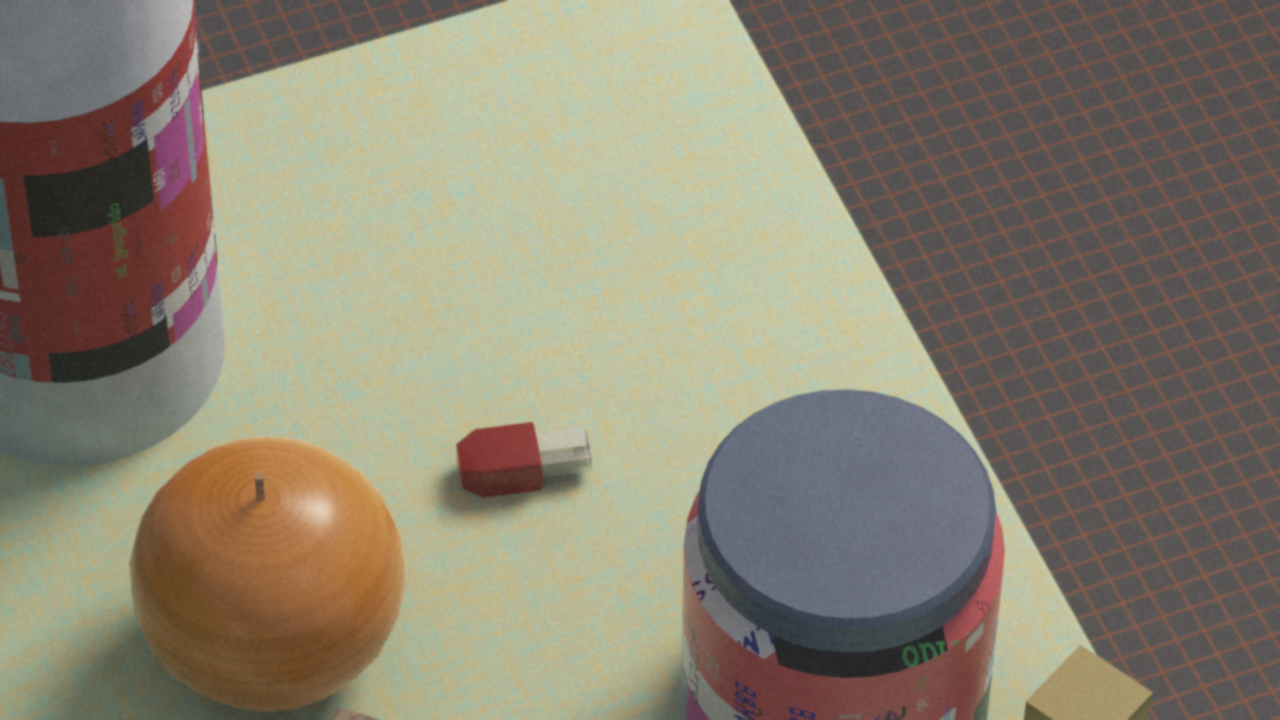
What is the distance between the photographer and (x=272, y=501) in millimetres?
1385

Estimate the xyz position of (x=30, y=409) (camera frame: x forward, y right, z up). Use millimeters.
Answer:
(1463, -178, -14)

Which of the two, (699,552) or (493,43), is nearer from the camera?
(699,552)

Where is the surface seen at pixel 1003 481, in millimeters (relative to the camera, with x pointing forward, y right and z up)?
(2620, 190, -64)

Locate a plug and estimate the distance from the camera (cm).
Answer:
(519, 458), 146.8 cm

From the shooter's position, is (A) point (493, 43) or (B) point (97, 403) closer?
(B) point (97, 403)

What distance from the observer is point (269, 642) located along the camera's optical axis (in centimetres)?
138.0

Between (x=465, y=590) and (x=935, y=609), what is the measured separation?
0.574ft

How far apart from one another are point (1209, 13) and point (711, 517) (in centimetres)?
152.3

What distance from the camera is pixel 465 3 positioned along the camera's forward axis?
2.826 m

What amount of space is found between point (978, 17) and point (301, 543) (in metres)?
1.490

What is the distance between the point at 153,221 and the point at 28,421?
89 mm

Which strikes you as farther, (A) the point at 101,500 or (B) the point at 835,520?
(A) the point at 101,500

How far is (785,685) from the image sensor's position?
1.353 meters

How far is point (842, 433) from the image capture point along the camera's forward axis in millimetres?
1370

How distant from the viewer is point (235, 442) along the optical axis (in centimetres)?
141.2

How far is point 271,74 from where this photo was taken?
62.15 inches

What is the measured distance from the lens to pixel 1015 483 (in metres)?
2.619
